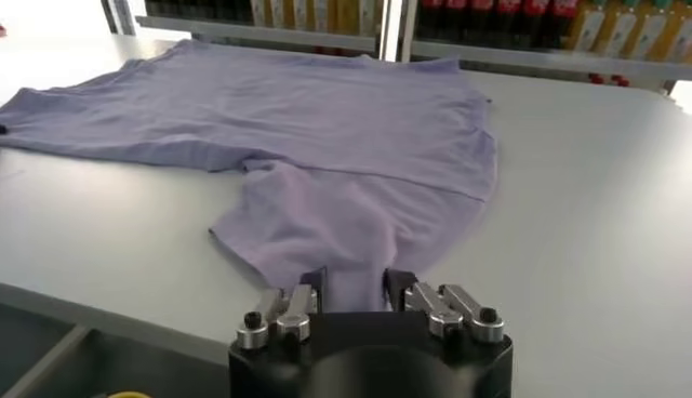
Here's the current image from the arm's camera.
> Give the pixel coordinates of the T-shirt. If it isn't there, say absent.
(325, 130)
